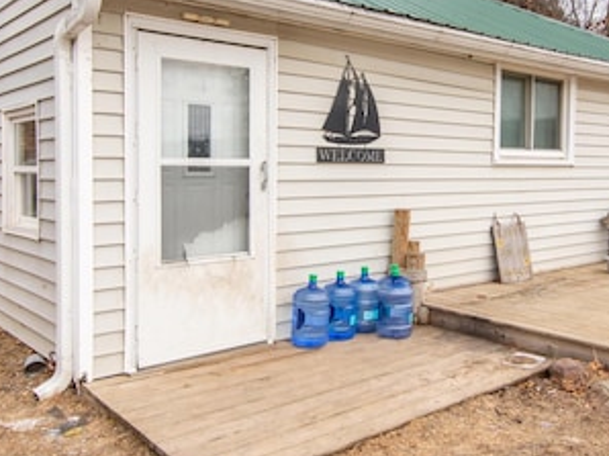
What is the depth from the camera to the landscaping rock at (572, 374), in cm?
403.9
